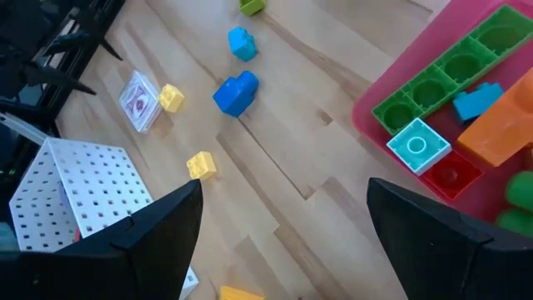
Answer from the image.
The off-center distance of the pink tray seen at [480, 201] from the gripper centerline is 17.4cm to the right.
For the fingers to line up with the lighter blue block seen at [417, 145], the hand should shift 10.8cm to the right.
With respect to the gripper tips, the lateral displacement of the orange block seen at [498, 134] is 14.9cm to the right.
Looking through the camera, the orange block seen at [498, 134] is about 18.3cm away.
